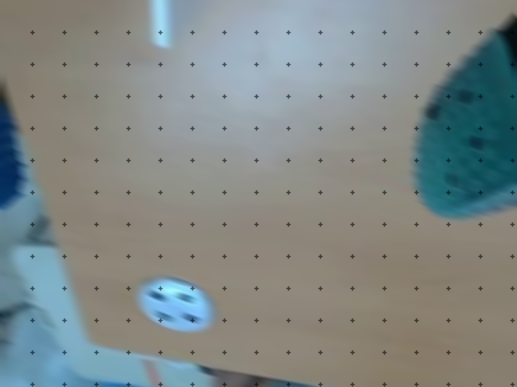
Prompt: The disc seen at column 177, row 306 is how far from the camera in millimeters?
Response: Roughly 586 mm.

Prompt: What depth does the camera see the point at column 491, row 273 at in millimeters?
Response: Roughly 485 mm.

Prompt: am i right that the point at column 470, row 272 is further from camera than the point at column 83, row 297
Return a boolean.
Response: False

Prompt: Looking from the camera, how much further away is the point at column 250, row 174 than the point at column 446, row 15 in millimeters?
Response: Roughly 100 mm.

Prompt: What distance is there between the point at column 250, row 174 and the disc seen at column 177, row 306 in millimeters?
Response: Roughly 191 mm.

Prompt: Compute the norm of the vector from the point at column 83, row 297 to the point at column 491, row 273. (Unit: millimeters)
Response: Roughly 393 mm.

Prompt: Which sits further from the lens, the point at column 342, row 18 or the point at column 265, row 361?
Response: The point at column 265, row 361.

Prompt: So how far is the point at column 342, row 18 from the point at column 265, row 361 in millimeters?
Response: Roughly 374 mm.

